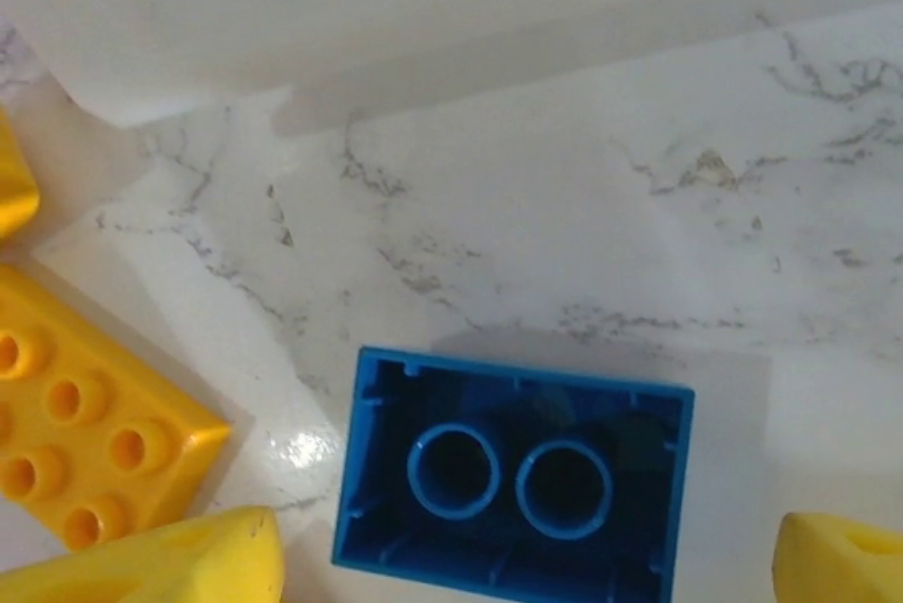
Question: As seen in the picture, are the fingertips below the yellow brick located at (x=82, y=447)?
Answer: Yes.

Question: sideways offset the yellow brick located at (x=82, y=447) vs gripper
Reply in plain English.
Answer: The lateral move that lines the hand up with the yellow brick located at (x=82, y=447) is 8.0 centimetres left.

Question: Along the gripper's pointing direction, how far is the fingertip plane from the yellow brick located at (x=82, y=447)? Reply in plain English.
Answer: Only counting the approach direction, the yellow brick located at (x=82, y=447) is forward of the fingertip plane by 2.3 centimetres.

